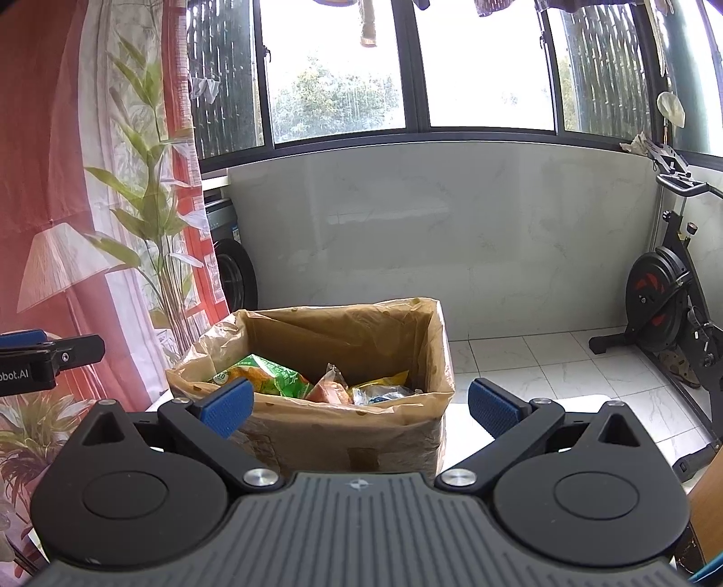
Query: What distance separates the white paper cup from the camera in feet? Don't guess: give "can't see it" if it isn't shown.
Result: can't see it
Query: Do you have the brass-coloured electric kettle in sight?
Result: no
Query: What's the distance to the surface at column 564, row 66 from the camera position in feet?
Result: 3.9 ft
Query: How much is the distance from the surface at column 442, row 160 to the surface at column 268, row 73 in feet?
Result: 3.2 ft
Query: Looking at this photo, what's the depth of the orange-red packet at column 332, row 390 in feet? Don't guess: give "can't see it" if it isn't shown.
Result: 1.2 ft
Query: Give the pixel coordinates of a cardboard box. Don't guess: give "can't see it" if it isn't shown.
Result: column 406, row 444
